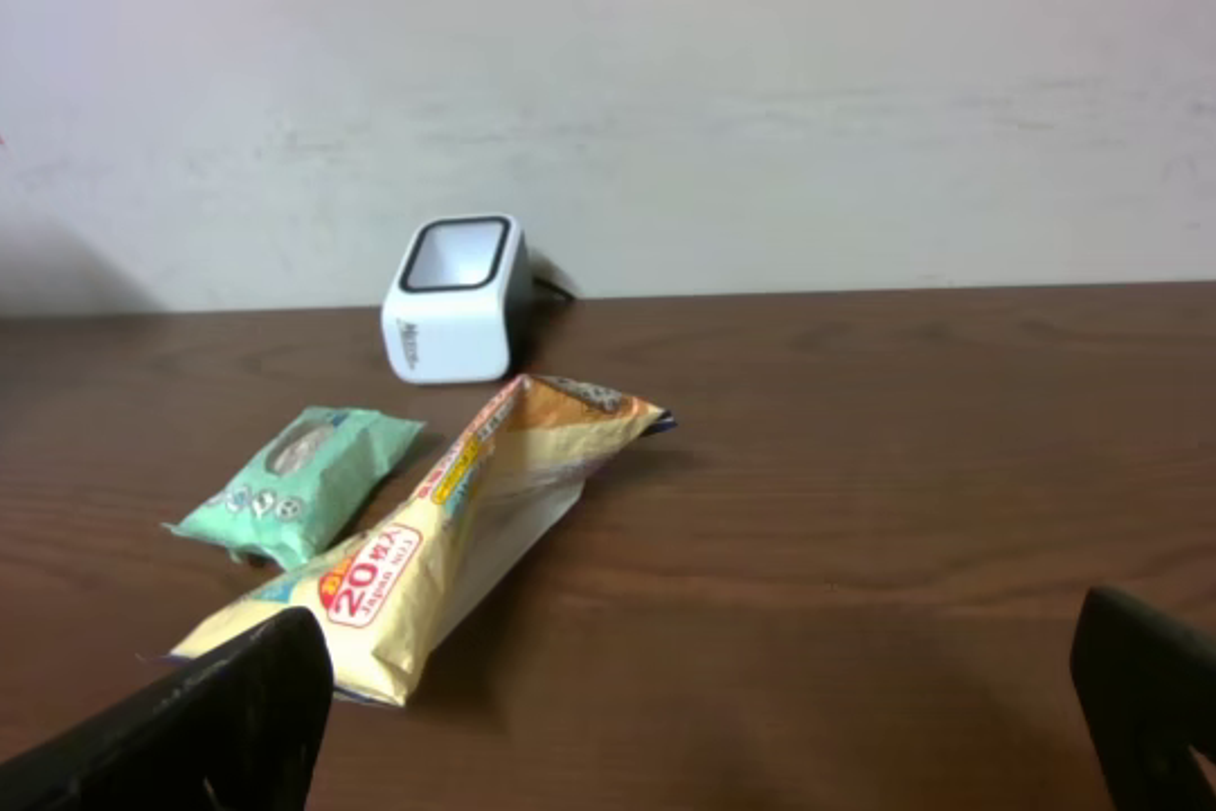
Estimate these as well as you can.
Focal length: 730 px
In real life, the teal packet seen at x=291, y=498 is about 10.2 cm long.
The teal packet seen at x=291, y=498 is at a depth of 36.0 cm.
